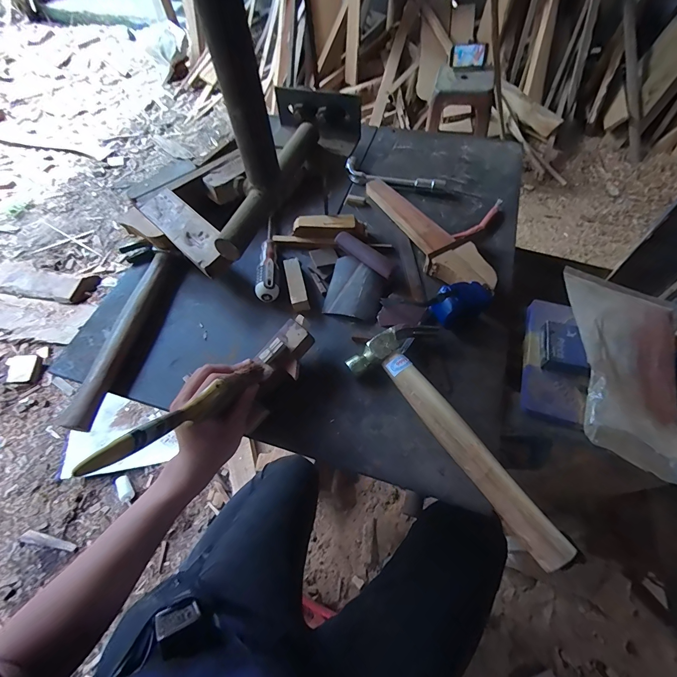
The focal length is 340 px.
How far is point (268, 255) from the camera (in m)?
0.509
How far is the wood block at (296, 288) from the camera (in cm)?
50.3
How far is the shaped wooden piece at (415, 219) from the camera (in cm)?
56.9
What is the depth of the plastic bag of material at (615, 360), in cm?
39.0
